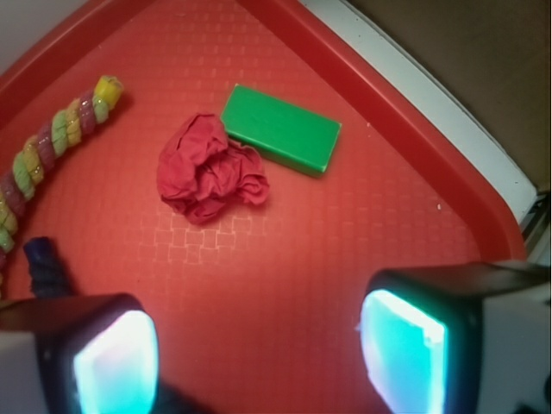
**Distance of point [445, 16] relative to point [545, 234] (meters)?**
0.144

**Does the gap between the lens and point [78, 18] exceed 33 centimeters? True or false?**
false

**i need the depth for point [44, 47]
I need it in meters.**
0.155

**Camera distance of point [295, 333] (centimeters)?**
14.7

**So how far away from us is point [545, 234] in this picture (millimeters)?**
159

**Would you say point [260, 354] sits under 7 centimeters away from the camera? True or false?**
false

